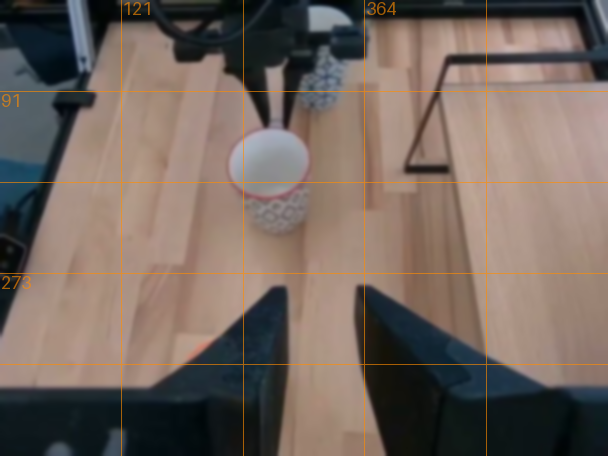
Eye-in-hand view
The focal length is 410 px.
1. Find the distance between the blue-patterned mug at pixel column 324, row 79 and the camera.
50.5 centimeters, roughly.
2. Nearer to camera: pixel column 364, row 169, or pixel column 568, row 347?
Pixel column 568, row 347 is nearer the lens.
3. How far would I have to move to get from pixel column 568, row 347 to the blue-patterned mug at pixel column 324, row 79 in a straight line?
The distance is about 37.7 centimeters.
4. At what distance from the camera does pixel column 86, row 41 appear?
Pixel column 86, row 41 sits about 59.7 centimeters away.
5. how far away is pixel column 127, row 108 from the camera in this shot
57.5 centimeters or so.
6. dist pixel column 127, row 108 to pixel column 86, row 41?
It's about 13.3 centimeters.
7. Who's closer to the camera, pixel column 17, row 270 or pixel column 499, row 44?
It looks like pixel column 17, row 270 is nearer.
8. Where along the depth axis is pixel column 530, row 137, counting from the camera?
About 36.3 centimeters from the camera.
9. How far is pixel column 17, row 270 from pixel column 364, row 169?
Roughly 43.2 centimeters in a straight line.
